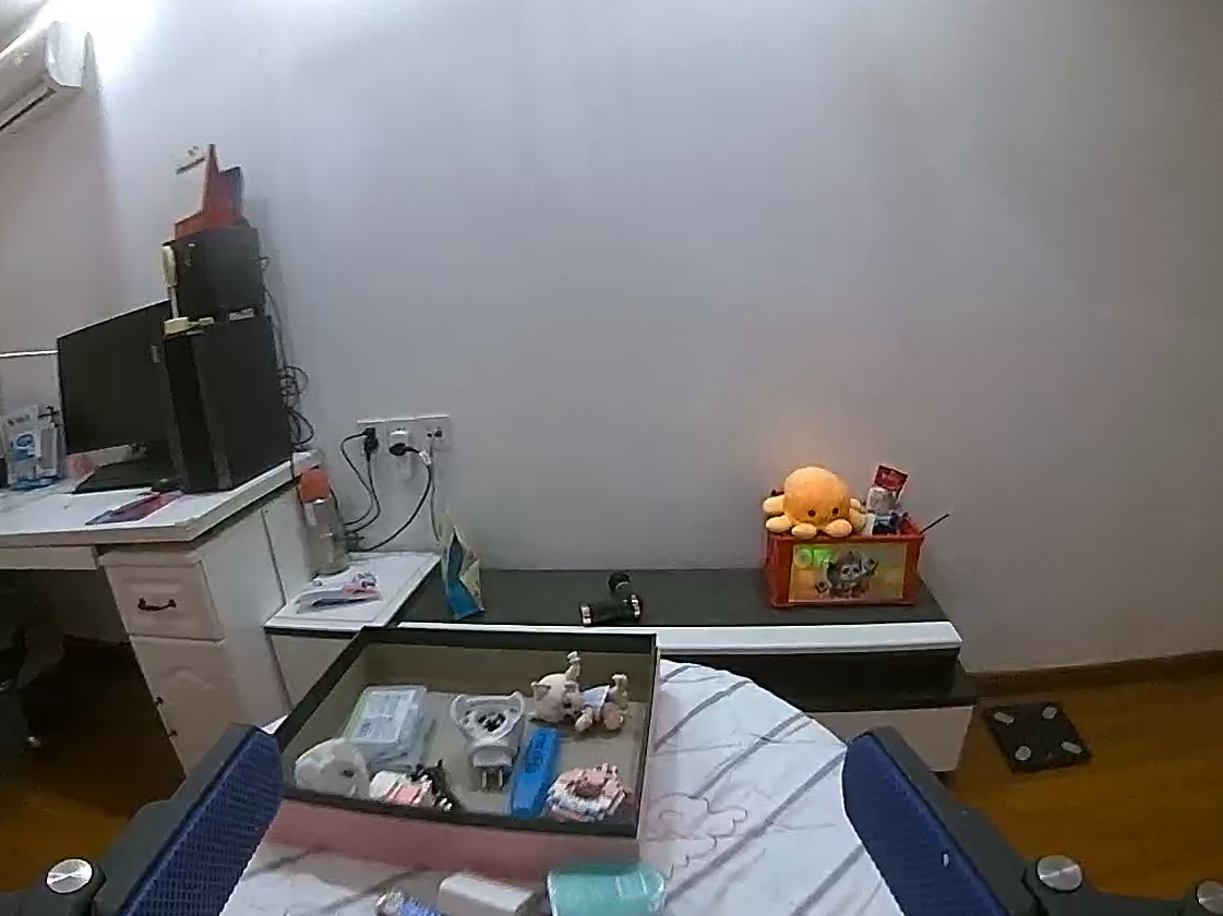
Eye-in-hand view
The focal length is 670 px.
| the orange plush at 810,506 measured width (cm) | 14.1 |
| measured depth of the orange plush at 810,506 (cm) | 128.5 |
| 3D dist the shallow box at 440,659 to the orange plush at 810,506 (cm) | 92.7 |
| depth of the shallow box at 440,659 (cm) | 61.9 |
